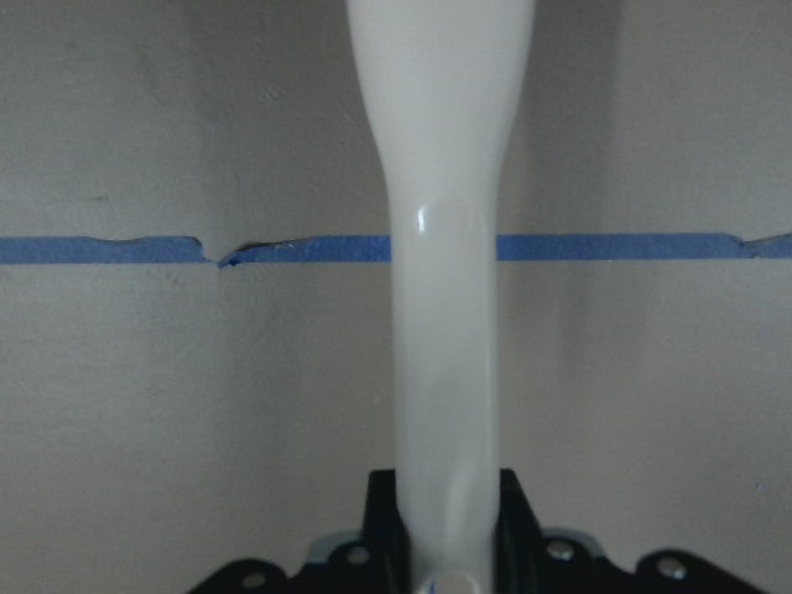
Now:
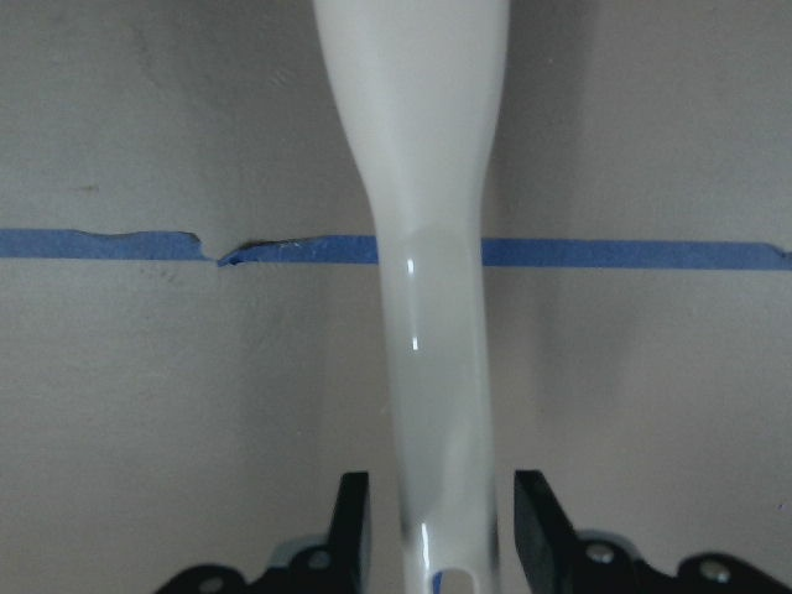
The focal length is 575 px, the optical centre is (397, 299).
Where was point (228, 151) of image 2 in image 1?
[226, 161]
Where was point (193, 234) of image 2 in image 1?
[195, 238]
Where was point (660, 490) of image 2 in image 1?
[640, 473]
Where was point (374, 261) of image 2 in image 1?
[364, 258]
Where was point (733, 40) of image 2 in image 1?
[681, 49]
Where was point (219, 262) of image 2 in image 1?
[219, 264]
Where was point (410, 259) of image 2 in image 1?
moved
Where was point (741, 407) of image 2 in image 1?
[713, 391]
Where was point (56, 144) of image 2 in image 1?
[69, 158]
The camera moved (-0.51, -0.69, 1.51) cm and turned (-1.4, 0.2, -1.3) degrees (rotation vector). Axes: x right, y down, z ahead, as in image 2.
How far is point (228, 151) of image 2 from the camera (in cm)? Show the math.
In image 1: (226, 161)
Lens distortion: small
Without the rotation = (226, 161) rotated by (1.4, -0.2, 1.3) degrees = (226, 142)
Disparity in y = 142 - 151 = -9 px, too small to triangulate
Depth by eye ≈ 17.1 cm
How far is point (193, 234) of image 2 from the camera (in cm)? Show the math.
In image 1: (195, 238)
Lens distortion: small
Without the rotation = (195, 238) rotated by (1.4, -0.2, 1.3) degrees = (194, 219)
Disparity in y = 219 - 234 = -15 px
Pixels from centre = 219 - 299 = -80 px
Depth = (focal length * move down - pixels from centre * move ahead) / disparity = (575 * (-0.69) - (-80) * 1.51) / (-15) = (-396.75 - (-120.8)) / (-15) = -275.95 / (-15) = 18.4 cm
